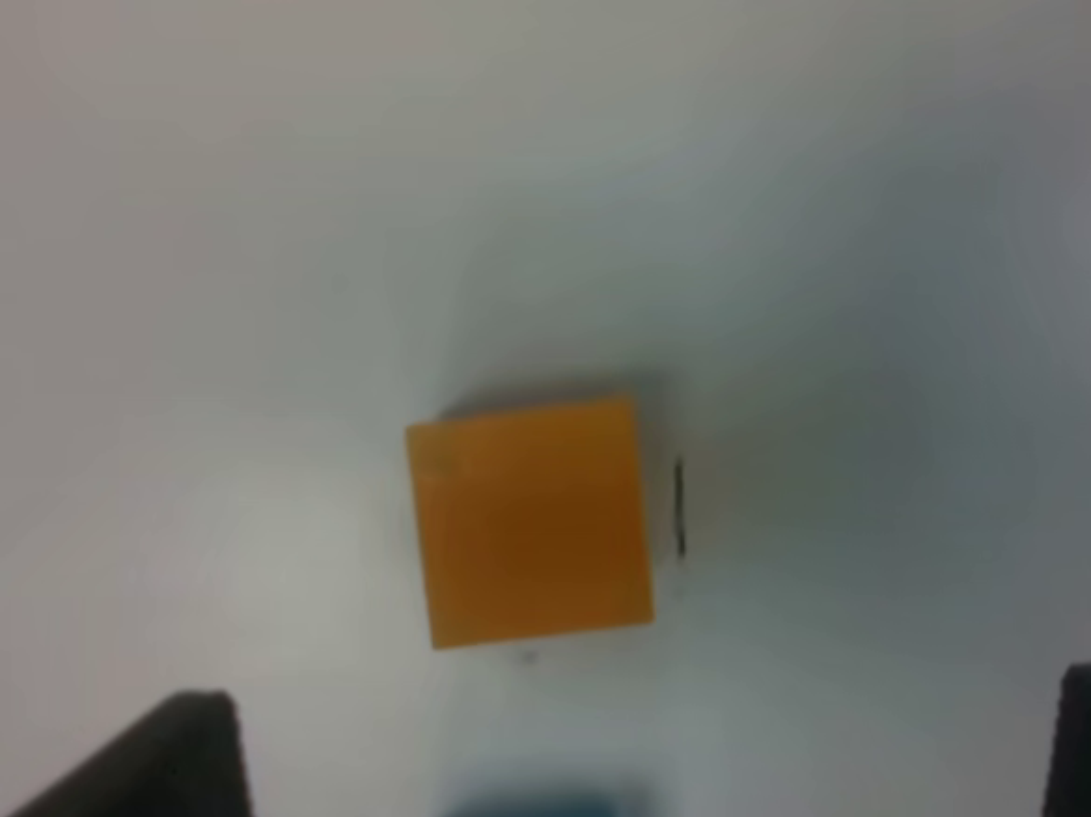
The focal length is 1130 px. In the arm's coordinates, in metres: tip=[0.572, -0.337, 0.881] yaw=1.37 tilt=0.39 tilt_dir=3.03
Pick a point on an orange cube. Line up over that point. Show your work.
Orange cube: pixel (536, 521)
Where the gripper would land: (614, 618)
Gap right in the image ≈ -0.014 m
Gap up in the image ≈ 0.017 m
Image right, in the arm's axes = (cos(yaw), sin(yaw)) = (cos(1.37), sin(1.37)) = (0.199, 0.980)
Image up, in the arm's axes = (-sin(yaw), cos(yaw)) = (-0.980, 0.199)
Move = gap right × image right + gap up × image up = -0.014 × (0.199, 0.980) + 0.017 × (-0.980, 0.199) = (-0.019, -0.010) m
Target = tip + move = (0.572, -0.337) + (-0.019, -0.010) = (0.553, -0.347) m
Length of the move = √((-0.019)² + (-0.010)²) = 0.021 m
Lined up to begin with (within 0.02 m)? 0.021 ≥ 0.02, so no
